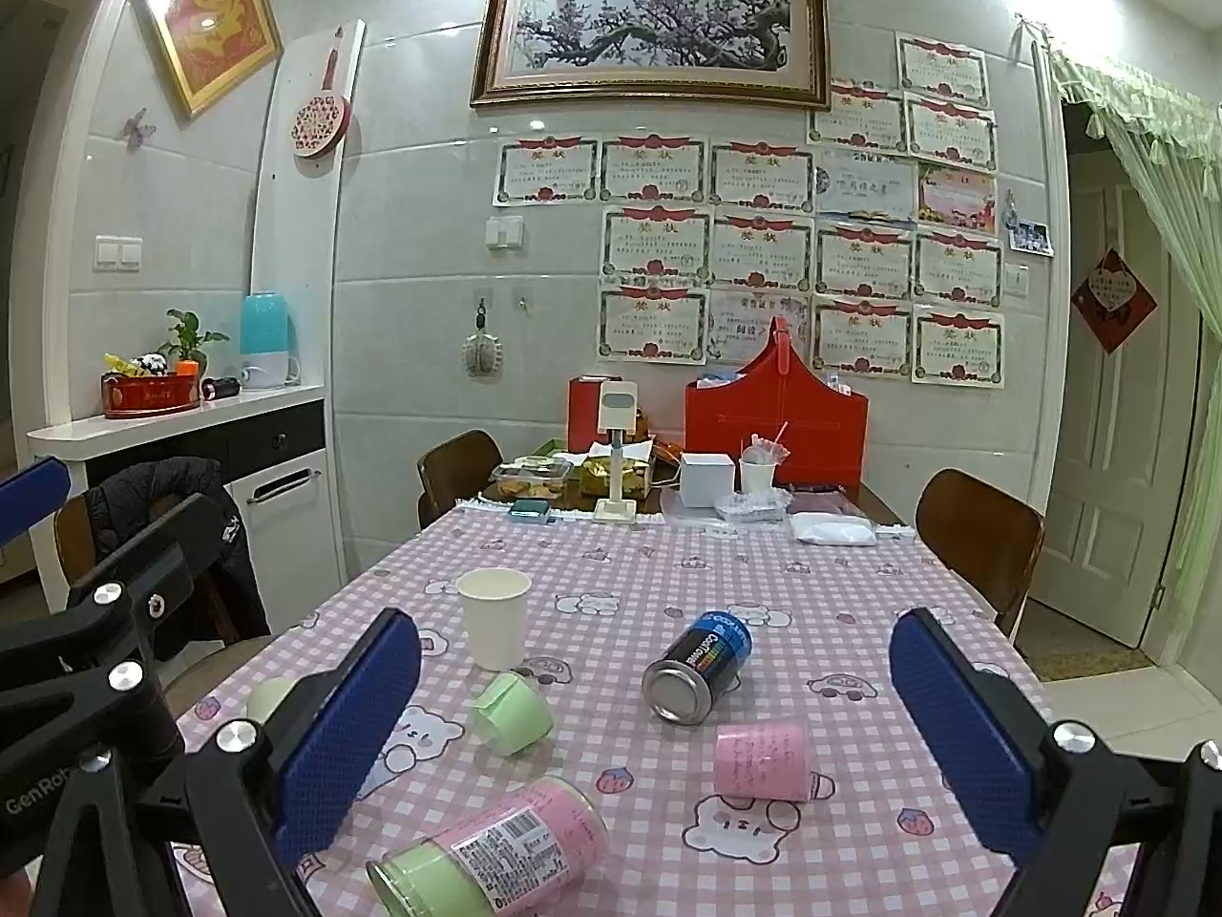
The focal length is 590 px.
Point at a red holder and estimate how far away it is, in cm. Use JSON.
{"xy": [774, 392], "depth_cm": 127.0}
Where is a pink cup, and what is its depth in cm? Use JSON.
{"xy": [758, 758], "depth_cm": 36.4}
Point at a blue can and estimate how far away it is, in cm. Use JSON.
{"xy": [694, 671], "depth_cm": 45.9}
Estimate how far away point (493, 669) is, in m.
0.539
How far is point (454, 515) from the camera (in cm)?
97.6
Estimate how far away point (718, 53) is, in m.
1.308
